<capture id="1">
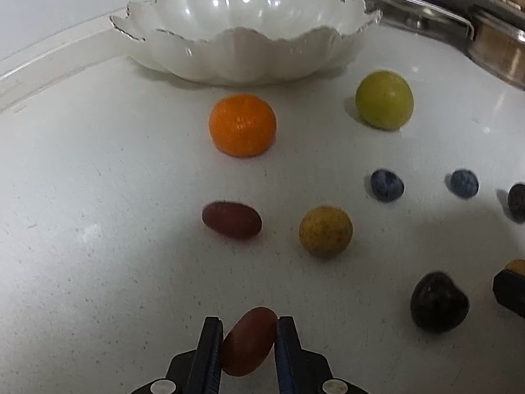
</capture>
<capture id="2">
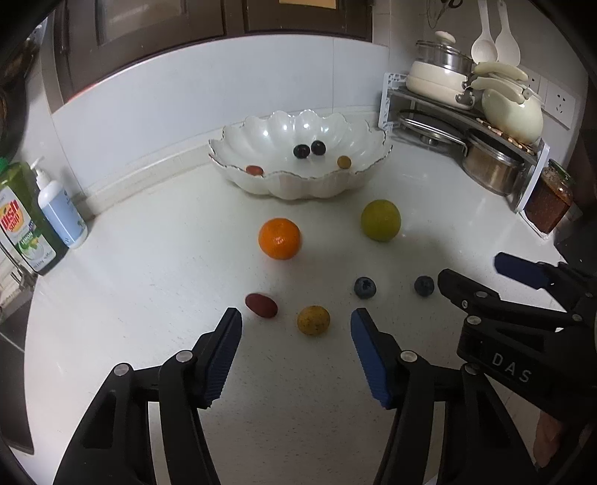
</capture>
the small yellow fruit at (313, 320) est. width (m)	0.03
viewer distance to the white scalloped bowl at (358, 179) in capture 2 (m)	0.27
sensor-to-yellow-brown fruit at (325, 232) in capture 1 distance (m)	0.15
